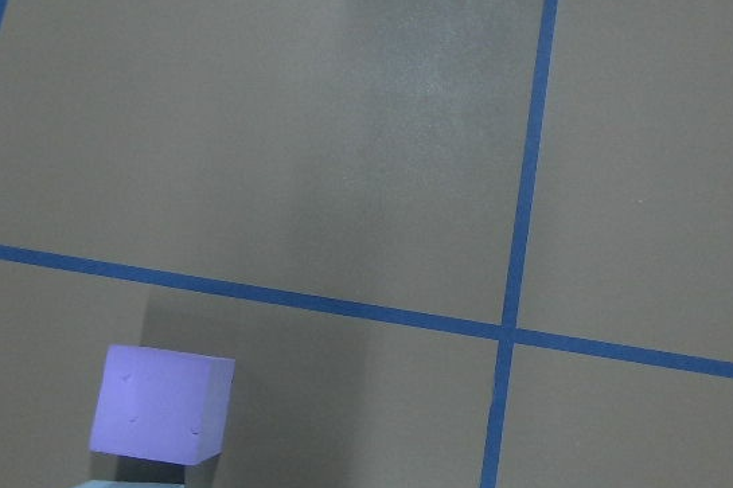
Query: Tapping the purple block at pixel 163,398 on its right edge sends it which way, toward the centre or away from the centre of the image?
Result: Away from the centre
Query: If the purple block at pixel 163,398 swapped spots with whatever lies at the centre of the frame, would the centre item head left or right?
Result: Left
